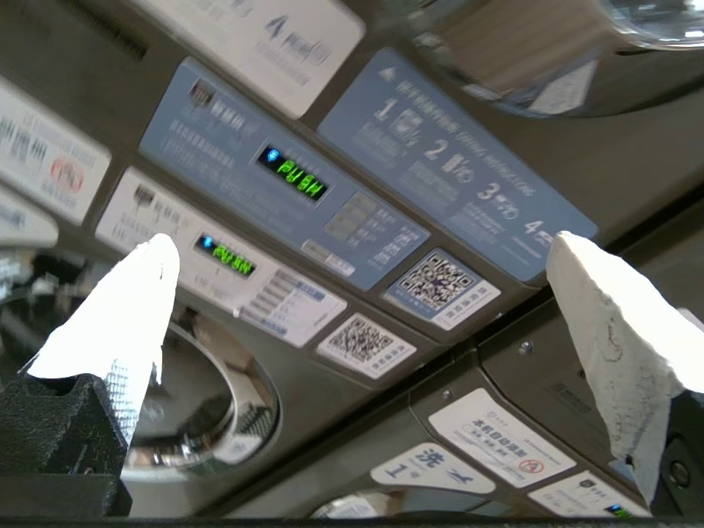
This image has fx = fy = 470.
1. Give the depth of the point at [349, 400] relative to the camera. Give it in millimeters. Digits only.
700
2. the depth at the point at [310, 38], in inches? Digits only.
14.7
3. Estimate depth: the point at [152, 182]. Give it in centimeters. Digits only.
46.8
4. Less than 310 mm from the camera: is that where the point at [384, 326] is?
no
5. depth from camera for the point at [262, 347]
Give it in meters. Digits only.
0.624
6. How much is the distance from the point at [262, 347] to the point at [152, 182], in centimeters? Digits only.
25.8
